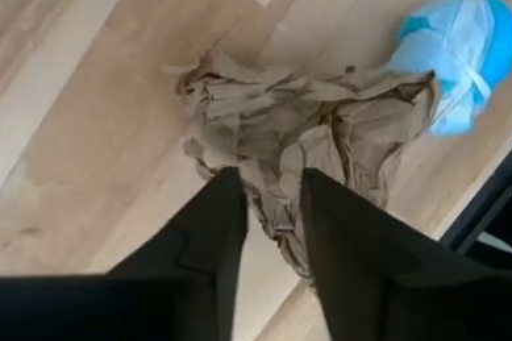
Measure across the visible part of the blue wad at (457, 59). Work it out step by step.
True size ≈ 4.1 cm
Edge pixels: (403, 20), (495, 87)
Size in pixels = √((495 − 403)² + (87 − 20)²) = 114 px
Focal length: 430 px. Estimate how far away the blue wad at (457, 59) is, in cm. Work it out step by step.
Depth = focal length × true size ÷ size in pixels = 430 × 4.1 ÷ 114 = 15.5 cm
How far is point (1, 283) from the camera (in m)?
0.03
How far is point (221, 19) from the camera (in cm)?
15.4
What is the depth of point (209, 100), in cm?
14.1
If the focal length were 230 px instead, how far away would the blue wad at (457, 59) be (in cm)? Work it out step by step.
Depth = focal length × true size ÷ size in pixels = 230 × 4.1 ÷ 114 = 8.3 cm
